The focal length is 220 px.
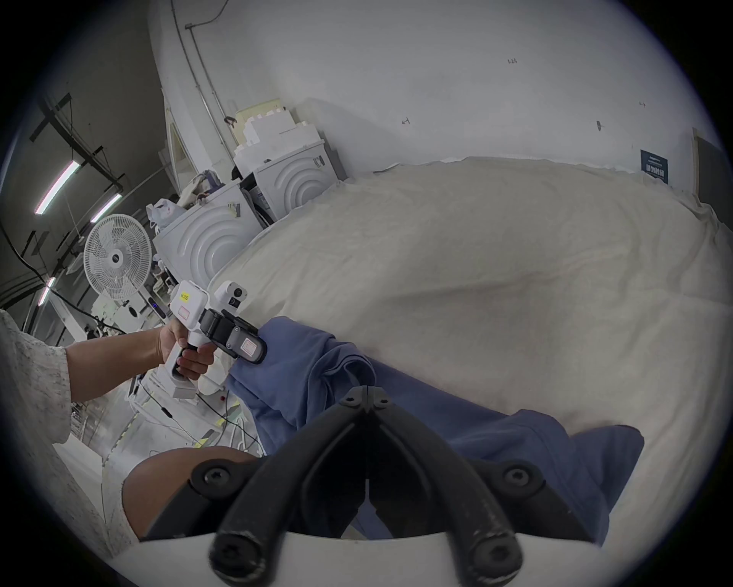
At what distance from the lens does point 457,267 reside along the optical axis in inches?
11.30

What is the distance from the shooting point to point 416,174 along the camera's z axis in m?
0.75

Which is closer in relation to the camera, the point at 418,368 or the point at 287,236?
the point at 418,368

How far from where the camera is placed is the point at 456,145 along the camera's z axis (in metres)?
0.85

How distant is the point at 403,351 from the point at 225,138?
229.1 centimetres

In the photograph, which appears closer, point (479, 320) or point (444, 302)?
point (479, 320)

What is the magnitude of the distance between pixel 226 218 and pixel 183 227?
0.775 ft

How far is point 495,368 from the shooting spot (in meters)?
0.17

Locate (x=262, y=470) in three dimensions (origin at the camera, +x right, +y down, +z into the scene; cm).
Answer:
(-3.0, 5.1, 4.4)

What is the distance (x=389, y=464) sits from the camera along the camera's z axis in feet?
0.21

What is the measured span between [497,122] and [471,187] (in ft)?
1.92

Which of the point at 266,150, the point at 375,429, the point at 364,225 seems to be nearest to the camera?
the point at 375,429

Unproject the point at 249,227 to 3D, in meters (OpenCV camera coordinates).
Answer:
(-0.636, -0.357, 1.040)

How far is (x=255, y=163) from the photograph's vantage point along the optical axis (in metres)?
1.01

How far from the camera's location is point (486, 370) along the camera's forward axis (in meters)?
0.17

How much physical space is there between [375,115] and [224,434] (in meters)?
1.85

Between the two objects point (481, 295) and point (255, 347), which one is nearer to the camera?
point (481, 295)

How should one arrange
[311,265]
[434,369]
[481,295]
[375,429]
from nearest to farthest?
[375,429] → [434,369] → [481,295] → [311,265]

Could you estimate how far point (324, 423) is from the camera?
72 mm

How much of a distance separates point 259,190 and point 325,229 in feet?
2.48

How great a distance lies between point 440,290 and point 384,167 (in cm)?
124.7

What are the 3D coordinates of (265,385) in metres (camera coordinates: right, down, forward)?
(-0.118, 0.107, 0.224)

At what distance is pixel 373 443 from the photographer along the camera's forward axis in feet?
0.25
